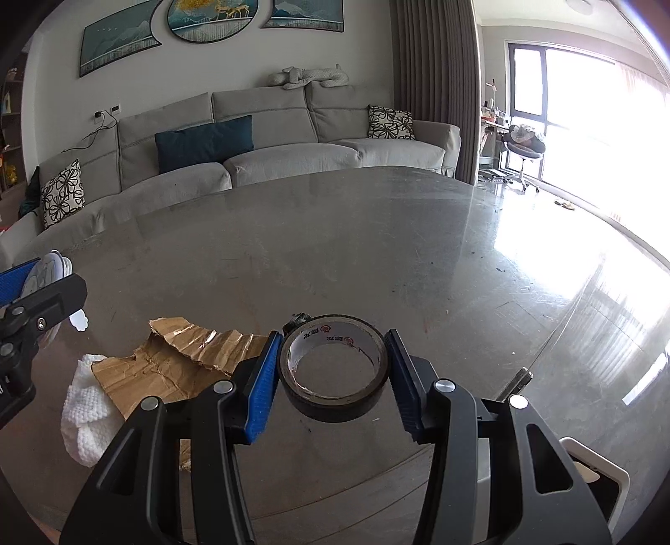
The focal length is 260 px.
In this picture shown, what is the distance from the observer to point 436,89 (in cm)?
164.8

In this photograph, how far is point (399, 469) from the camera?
0.110 metres

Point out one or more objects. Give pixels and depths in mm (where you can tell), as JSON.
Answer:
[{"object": "grey round table", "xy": [377, 251], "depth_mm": 302}, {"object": "white knitted cloth", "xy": [86, 413]}, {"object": "grey sofa", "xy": [282, 130], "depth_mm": 1566}]

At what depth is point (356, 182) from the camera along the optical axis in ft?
1.889

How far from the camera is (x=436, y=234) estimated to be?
0.341m

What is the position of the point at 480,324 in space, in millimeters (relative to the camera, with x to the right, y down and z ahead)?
(127, 42, 196)

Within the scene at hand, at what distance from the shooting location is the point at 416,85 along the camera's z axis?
70.52 inches

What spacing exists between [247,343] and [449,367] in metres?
0.150

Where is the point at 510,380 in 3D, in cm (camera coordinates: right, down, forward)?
(13.1, 7.7, 14.7)

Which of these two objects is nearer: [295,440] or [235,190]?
[295,440]

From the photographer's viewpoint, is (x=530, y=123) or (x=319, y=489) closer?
(x=319, y=489)

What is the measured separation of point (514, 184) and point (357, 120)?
2.083 m

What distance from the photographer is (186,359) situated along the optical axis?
6.36 inches

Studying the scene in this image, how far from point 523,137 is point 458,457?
11.090 feet

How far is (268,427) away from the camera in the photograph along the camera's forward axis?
134 mm

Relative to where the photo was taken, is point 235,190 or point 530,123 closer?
point 235,190

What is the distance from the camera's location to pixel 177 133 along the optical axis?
1.153 metres

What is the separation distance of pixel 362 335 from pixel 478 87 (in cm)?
219.0
